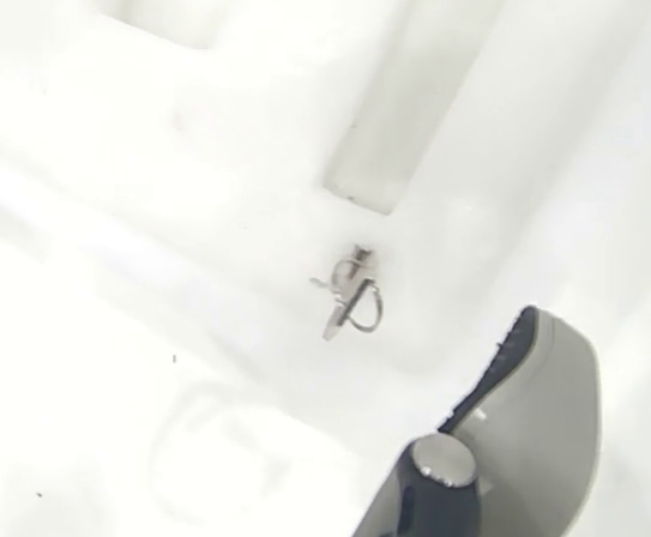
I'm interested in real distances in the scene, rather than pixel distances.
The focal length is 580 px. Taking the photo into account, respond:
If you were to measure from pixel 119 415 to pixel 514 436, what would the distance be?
7.59 inches

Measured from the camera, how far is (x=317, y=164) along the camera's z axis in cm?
17.6

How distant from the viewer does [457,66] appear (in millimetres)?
166

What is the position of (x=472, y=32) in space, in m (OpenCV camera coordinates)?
(0.036, -0.061, 0.164)

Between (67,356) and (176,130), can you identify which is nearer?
(176,130)

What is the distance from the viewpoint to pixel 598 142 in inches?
7.58

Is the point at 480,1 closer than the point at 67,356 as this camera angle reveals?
Yes

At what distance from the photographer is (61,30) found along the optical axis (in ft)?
0.608

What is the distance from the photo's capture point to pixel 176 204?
0.602ft

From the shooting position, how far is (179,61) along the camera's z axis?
181 mm

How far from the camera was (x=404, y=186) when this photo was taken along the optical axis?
171 millimetres

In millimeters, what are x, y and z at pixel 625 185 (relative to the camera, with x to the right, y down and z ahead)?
(85, -24, 193)

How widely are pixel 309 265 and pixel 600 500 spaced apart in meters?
0.125

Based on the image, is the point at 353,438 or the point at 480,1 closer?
the point at 480,1

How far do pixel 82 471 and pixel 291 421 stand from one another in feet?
0.359

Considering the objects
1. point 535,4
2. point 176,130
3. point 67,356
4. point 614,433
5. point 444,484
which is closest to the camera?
point 444,484

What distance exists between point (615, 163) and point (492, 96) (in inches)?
2.03

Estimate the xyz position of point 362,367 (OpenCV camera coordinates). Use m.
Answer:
(0.011, 0.035, 0.216)

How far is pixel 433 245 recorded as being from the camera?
6.70 inches

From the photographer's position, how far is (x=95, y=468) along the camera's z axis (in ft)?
0.806

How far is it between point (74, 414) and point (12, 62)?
15.5 cm

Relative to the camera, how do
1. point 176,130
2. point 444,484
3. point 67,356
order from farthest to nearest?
point 67,356 → point 176,130 → point 444,484

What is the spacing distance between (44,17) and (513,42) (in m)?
0.150
